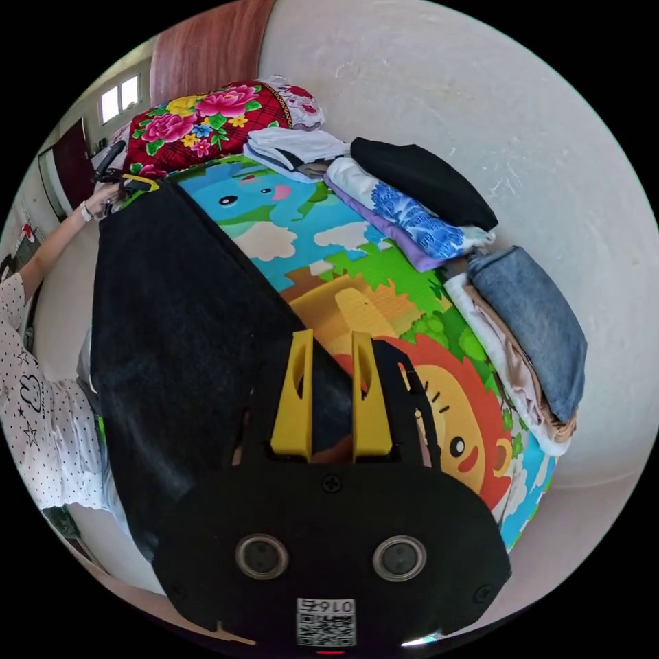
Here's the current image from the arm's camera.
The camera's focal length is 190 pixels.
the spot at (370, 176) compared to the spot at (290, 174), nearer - The spot at (370, 176)
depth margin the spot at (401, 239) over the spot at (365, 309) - 62 millimetres
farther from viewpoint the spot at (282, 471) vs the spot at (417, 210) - The spot at (417, 210)
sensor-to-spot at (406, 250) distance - 438 millimetres
